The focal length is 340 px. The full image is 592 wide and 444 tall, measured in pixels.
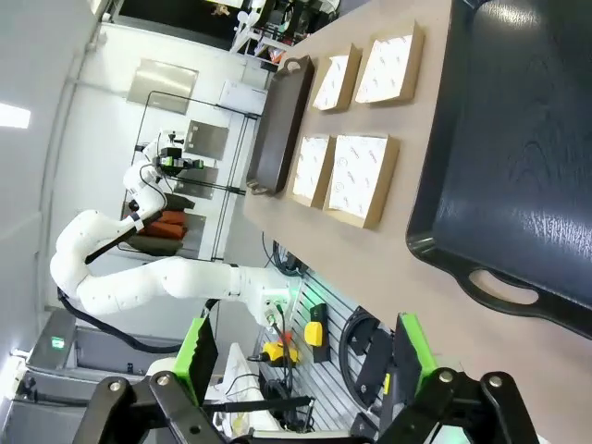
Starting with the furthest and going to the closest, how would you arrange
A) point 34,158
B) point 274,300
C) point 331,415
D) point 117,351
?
point 117,351 → point 34,158 → point 274,300 → point 331,415

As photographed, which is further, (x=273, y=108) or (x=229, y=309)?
(x=229, y=309)

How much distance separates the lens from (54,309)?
3.659 meters

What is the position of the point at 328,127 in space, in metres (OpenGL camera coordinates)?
(0.068, 0.217, -0.686)

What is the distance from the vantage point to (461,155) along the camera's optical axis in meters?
0.365

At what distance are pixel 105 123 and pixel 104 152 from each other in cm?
34.7

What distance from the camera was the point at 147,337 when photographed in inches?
164.71

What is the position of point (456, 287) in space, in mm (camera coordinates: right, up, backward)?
(184, -66, -352)

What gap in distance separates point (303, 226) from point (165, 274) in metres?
0.424

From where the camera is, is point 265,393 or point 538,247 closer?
point 538,247

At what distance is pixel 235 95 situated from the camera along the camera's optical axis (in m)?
3.962

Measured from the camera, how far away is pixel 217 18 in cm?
361.2

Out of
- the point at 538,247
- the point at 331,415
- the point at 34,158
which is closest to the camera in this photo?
the point at 538,247

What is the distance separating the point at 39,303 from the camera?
330.4 cm

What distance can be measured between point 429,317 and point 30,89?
10.656 ft

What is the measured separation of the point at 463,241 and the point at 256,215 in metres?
0.730

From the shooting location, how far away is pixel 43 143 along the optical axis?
2716mm

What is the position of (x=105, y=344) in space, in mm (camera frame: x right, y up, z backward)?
(-2722, -1643, -4057)

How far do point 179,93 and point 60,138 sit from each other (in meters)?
1.560

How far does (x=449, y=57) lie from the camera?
362mm

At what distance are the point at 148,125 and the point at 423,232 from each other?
13.122 ft

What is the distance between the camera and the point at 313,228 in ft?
2.228
